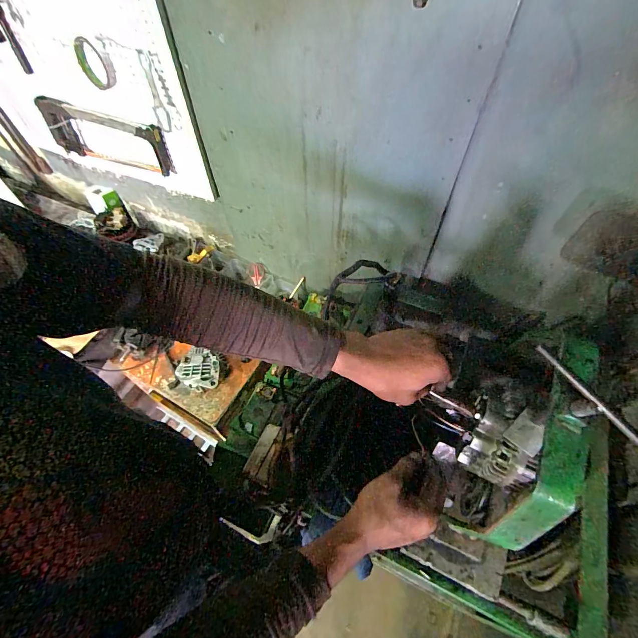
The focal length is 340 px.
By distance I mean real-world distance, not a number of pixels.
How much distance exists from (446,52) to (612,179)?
32.0cm

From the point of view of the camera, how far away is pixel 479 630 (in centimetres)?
102.5

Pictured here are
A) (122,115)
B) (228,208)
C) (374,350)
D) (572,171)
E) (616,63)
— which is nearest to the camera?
(374,350)

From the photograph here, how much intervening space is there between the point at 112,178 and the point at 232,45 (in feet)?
2.523

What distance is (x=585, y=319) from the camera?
0.689m

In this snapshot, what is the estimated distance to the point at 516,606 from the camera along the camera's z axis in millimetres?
480

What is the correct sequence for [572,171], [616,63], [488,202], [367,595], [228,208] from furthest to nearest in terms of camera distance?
[367,595] → [228,208] → [488,202] → [572,171] → [616,63]

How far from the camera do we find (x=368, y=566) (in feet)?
1.955

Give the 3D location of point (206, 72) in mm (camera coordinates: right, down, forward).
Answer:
(-221, -486, 669)

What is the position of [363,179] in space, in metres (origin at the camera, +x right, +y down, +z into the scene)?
(0.092, -0.286, 0.696)

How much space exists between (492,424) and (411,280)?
0.440m

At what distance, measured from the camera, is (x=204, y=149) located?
83.9 cm

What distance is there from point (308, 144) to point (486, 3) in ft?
1.156

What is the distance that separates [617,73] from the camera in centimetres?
44.7

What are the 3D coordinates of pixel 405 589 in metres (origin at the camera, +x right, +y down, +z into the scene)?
(0.291, 0.907, 1.137)

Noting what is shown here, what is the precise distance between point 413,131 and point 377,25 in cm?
15.9

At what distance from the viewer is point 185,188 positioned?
953 millimetres

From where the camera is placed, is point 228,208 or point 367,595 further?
point 367,595

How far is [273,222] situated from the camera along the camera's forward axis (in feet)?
3.009

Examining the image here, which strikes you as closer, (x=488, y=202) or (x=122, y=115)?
(x=488, y=202)

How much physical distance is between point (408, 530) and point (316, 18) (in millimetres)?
732

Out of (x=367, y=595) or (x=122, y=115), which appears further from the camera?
(x=367, y=595)

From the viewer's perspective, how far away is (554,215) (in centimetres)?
60.1
